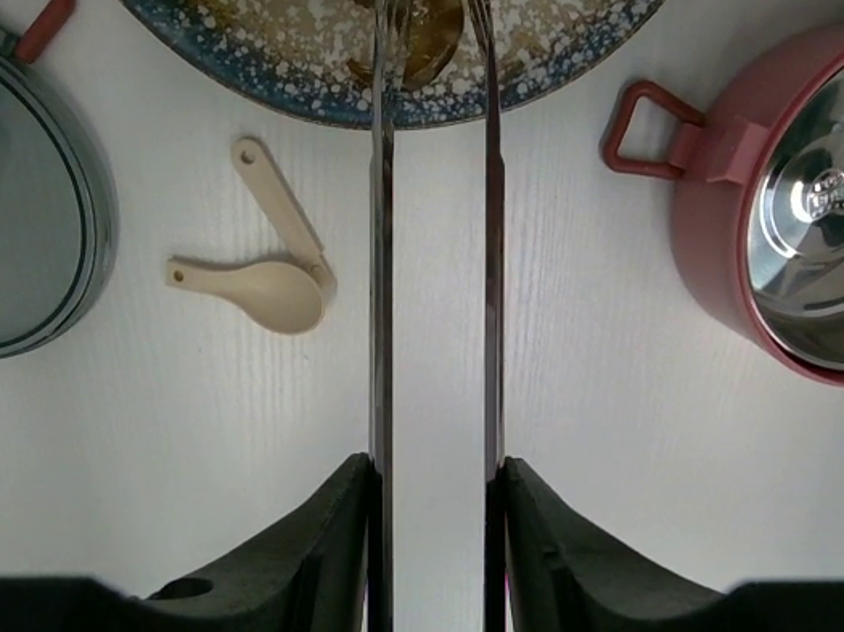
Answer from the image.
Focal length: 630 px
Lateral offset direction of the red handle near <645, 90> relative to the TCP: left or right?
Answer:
Right.
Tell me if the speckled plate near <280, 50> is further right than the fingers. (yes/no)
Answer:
No.
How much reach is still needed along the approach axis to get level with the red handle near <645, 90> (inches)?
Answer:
7.4 inches.
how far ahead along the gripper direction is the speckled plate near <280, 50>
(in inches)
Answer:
7.1 inches.
